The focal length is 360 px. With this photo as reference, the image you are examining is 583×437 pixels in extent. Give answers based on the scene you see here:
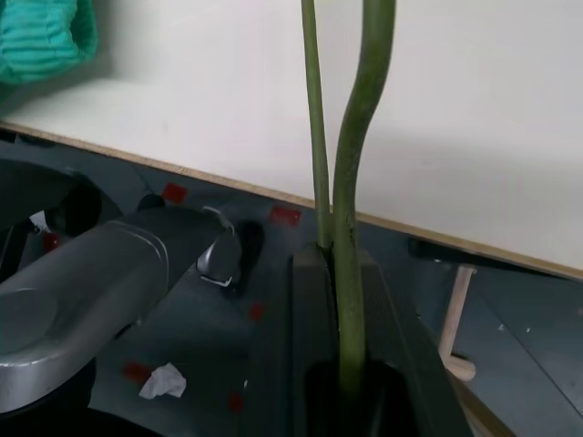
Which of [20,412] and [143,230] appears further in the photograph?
[143,230]

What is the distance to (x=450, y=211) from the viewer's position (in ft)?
0.415

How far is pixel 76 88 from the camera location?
0.138 metres

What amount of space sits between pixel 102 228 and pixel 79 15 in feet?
0.818

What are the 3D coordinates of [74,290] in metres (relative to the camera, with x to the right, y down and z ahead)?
(-0.161, 0.054, 0.269)

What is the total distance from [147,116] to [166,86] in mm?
13

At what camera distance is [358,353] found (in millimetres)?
61

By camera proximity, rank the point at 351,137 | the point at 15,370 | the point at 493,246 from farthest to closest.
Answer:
the point at 15,370, the point at 493,246, the point at 351,137

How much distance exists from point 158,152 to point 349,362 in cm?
10.9

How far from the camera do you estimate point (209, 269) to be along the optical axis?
517 millimetres

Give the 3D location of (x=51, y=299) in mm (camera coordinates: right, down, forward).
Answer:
(-169, 57, 255)

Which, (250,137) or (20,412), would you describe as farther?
(20,412)

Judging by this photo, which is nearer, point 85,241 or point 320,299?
point 320,299

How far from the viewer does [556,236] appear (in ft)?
0.411

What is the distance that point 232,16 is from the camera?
129 mm

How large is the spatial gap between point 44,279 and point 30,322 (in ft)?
0.117

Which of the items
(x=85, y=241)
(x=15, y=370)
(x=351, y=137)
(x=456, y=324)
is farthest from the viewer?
(x=456, y=324)

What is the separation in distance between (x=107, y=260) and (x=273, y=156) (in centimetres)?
23.5

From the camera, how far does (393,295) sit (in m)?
0.070

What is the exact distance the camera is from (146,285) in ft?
1.062

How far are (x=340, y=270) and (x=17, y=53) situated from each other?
5.31 inches

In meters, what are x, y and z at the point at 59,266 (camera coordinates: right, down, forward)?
(-0.179, 0.037, 0.281)

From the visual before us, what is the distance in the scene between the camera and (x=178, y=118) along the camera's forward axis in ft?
0.444
